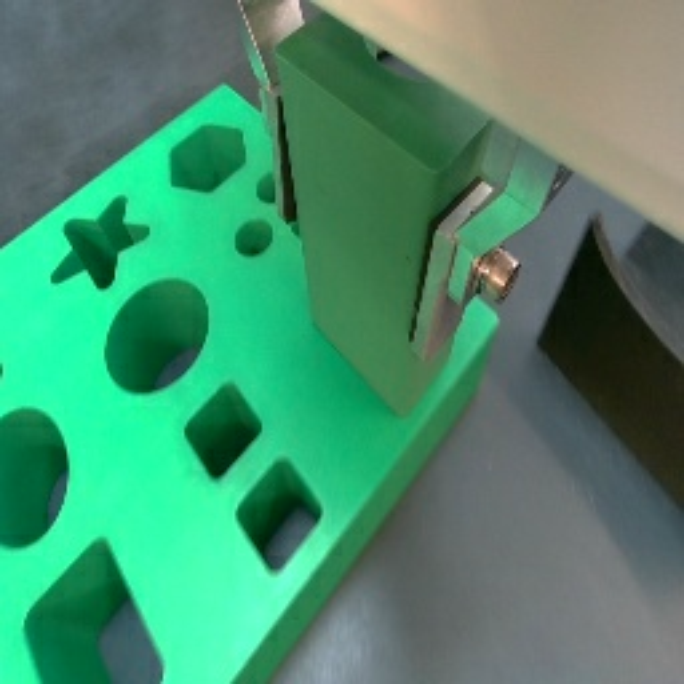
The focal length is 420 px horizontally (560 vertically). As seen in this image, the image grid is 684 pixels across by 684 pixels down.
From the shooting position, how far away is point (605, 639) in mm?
182

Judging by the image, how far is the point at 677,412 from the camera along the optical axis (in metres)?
0.184

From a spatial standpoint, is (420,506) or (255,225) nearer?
(420,506)

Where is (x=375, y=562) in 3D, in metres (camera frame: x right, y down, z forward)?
(0.020, 0.079, 0.203)

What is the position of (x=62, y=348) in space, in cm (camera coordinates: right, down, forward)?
(-13.7, 0.1, 21.0)

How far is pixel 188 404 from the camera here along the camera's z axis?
0.191 metres

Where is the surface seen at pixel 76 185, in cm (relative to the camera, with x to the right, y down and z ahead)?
(-19.0, -8.8, 30.6)

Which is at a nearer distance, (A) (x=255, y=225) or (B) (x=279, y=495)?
(B) (x=279, y=495)

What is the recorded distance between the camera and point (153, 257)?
232 mm

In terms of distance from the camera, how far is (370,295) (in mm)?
143

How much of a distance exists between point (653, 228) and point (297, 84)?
0.832 feet

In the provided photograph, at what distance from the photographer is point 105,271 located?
10.64 inches

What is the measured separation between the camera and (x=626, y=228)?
0.279 meters

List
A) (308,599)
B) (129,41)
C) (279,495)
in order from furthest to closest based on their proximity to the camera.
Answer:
(129,41) → (279,495) → (308,599)

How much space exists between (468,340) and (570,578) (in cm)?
9.6

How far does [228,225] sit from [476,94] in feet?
0.621

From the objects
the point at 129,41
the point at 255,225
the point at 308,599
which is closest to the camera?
the point at 308,599

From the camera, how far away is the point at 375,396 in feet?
0.611

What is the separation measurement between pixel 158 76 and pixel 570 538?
35.4 centimetres

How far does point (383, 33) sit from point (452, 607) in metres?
0.183

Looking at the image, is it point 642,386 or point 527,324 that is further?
point 527,324

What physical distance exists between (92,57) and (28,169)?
0.076 metres

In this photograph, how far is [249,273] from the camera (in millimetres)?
222
